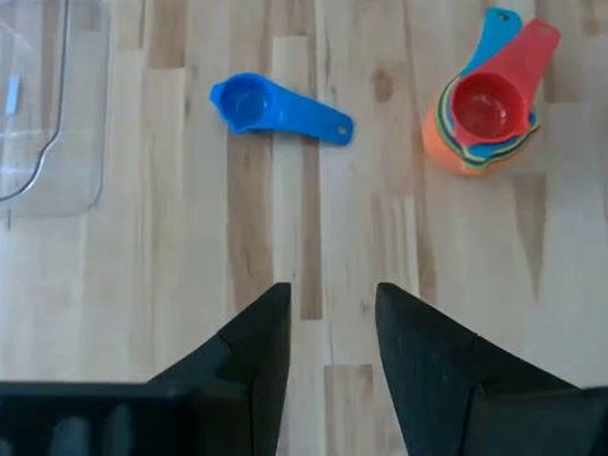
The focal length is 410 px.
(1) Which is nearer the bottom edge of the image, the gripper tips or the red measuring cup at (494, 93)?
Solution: The gripper tips.
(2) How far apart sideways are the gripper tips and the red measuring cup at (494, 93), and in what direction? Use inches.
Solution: 5.9 in right.
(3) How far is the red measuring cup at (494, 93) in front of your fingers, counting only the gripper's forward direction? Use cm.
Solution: 26.2 cm.
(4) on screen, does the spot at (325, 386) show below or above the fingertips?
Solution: Below.
